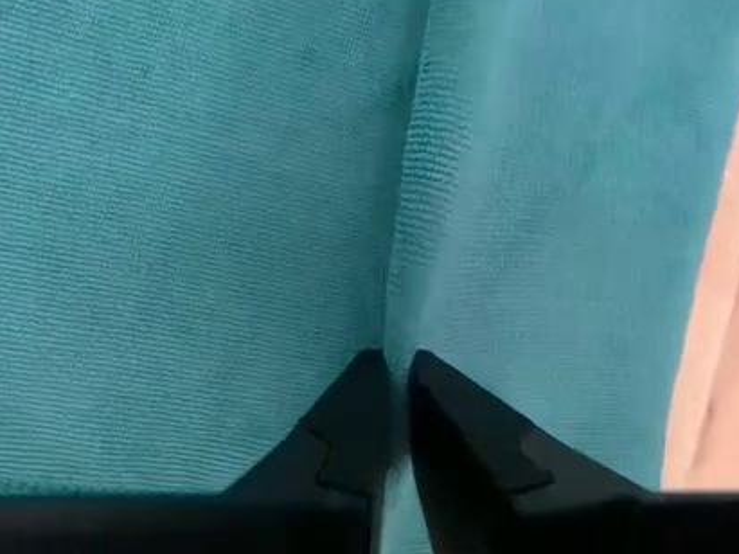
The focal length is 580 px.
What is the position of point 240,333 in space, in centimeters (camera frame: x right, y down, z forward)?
(-2.7, 1.2, 12.2)

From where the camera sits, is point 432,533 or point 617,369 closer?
point 432,533

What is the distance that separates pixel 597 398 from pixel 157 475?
112 millimetres

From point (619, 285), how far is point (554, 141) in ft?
0.14

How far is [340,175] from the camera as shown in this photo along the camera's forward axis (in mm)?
123

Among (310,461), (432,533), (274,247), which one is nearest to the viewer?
(310,461)

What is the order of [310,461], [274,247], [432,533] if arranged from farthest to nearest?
[274,247] > [432,533] > [310,461]

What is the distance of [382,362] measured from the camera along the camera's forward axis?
0.10 m

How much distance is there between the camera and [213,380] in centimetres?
12.1

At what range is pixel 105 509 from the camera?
0.03 meters

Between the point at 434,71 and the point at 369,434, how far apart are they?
8.0 cm

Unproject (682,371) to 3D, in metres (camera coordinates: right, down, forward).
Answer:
(0.091, 0.028, 0.172)

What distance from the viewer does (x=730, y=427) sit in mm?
181

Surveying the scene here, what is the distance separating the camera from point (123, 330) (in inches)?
4.51

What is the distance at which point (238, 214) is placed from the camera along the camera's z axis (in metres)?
0.12

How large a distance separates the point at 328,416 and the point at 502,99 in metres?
0.08

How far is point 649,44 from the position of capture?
14.5 cm

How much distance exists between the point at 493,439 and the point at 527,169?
81 mm

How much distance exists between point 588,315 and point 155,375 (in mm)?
107

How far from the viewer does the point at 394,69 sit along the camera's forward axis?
12.3 cm

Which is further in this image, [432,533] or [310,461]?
[432,533]

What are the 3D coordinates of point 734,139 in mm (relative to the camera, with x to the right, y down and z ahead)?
(103, -39, 167)

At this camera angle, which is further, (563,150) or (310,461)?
(563,150)
